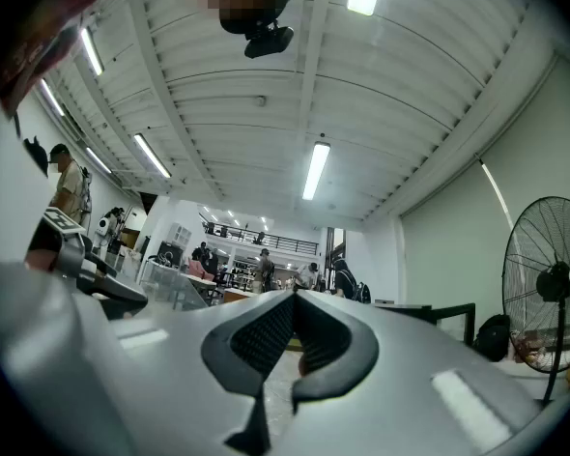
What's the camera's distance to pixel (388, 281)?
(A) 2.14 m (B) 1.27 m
(A)
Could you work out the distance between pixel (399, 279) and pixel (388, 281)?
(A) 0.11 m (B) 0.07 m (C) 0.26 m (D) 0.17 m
(C)
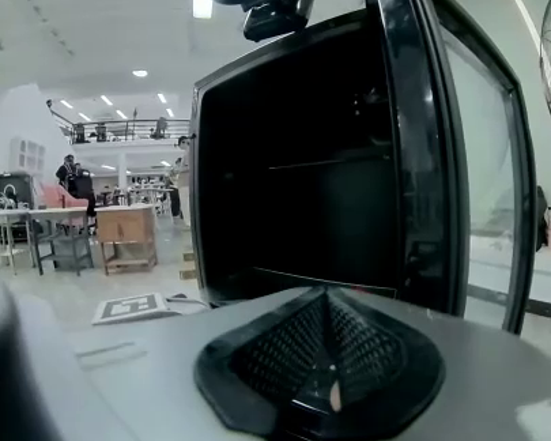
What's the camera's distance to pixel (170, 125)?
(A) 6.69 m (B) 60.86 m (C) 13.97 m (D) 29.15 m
(A)
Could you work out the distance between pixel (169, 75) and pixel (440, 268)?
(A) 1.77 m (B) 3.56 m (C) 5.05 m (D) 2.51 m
(B)
